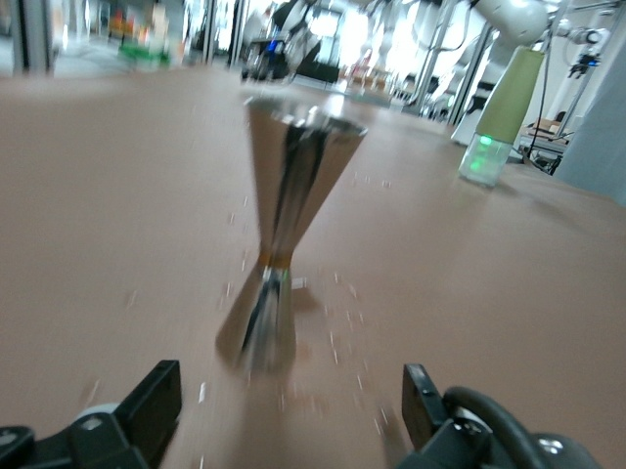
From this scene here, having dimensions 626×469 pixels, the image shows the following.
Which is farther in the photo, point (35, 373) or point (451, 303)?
point (451, 303)

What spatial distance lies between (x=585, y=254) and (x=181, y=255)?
1.574 ft

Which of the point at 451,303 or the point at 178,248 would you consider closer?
the point at 178,248

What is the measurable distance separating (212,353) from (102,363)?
0.156 feet

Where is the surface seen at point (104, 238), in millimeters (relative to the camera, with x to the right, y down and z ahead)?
(-140, 0, 250)

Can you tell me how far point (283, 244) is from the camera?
0.16m

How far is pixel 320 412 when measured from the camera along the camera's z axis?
0.555 ft

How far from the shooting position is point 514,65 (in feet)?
2.07

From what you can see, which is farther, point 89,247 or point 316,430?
point 89,247

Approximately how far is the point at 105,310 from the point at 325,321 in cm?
12.0

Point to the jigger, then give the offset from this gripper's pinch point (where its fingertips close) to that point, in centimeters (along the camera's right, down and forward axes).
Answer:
(285, 225), offset (-0.2, -6.8, -0.8)

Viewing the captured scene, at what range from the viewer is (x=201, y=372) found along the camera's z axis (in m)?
0.17

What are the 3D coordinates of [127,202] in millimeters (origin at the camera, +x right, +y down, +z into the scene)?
(-151, -29, 303)

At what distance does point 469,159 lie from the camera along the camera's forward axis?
0.71m

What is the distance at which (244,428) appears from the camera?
0.15 m

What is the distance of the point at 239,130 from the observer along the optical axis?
2.061ft

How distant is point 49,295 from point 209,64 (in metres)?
1.57

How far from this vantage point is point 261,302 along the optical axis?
0.19m
